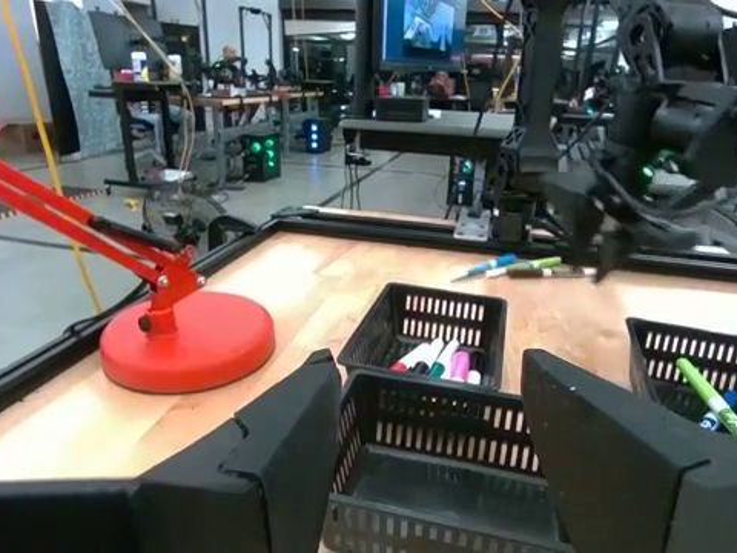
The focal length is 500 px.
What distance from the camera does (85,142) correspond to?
3.693 meters

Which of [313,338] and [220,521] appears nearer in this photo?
[220,521]

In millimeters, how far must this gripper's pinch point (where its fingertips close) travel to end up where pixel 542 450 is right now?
29

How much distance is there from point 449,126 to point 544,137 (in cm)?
44.2

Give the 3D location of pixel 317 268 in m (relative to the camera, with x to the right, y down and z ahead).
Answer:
(-0.068, -0.011, 0.671)

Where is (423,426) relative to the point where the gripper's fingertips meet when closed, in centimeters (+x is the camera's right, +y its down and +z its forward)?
(2.4, 8.2, 22.7)

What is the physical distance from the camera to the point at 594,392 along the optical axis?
80 mm

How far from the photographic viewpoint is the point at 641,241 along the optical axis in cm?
47.7

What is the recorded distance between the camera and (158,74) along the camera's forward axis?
11.225 feet

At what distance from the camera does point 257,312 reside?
0.472m

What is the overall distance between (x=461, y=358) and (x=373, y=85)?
2.800ft

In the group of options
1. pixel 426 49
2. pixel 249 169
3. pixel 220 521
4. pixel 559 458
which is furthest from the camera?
pixel 249 169

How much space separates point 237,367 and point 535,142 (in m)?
0.493

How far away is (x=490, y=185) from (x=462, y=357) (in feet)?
1.351

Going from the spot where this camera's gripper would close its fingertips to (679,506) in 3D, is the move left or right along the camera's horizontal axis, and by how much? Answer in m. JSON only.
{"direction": "right", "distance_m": 0.023}

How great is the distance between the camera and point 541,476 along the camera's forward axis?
31.6 cm

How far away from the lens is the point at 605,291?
0.625 meters

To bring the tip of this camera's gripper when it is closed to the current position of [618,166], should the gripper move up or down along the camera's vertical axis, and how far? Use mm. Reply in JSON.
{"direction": "up", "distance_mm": 124}

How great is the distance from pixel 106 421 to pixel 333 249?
43.1 centimetres

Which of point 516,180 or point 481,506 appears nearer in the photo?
point 481,506

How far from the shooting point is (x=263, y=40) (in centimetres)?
397.2

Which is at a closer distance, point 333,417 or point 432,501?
point 333,417

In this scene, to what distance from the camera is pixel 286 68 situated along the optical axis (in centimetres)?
405.1

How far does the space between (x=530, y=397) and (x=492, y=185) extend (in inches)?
27.02

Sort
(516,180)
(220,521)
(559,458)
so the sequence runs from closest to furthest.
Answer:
(220,521) → (559,458) → (516,180)

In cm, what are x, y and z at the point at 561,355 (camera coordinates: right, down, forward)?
(18.4, 7.6, 46.9)

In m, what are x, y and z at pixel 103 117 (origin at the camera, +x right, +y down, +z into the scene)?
(-1.972, -1.185, 3.740)
